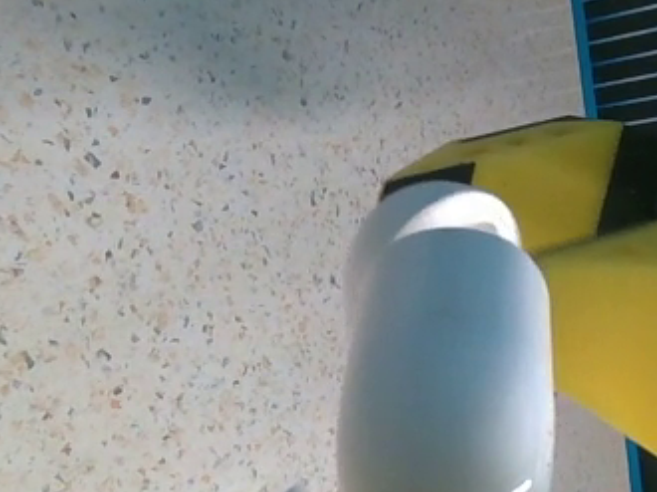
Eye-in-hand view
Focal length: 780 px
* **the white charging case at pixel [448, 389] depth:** 0.07 metres.
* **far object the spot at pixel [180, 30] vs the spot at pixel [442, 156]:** The spot at pixel [180, 30].
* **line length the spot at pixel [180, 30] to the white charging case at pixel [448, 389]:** 0.21 metres.
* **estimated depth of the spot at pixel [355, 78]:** 0.33 metres.
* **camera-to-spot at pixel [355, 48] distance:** 0.34 metres.
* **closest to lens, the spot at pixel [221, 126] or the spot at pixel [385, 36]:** The spot at pixel [221, 126].
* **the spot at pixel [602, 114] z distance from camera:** 0.68 metres.
